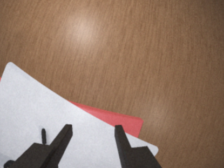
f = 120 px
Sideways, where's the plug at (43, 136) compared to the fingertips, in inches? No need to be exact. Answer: 4 in left
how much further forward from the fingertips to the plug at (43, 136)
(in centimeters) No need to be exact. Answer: About 8 cm
